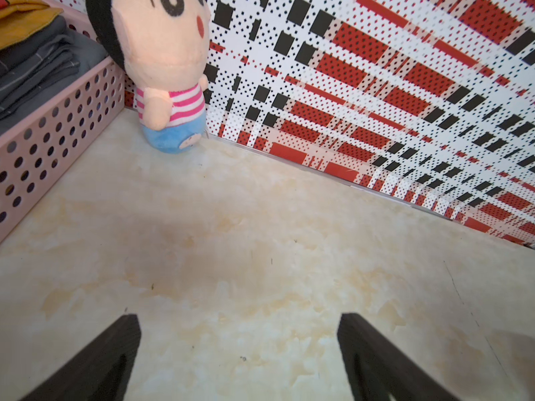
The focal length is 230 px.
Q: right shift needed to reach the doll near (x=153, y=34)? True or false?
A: False.
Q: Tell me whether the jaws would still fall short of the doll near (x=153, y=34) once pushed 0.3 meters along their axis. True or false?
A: False.
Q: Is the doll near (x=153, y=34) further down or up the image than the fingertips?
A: Up.
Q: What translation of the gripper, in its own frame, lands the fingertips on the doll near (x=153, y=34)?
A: 0.068 meters to the left, 0.117 meters up, 0.158 meters forward.
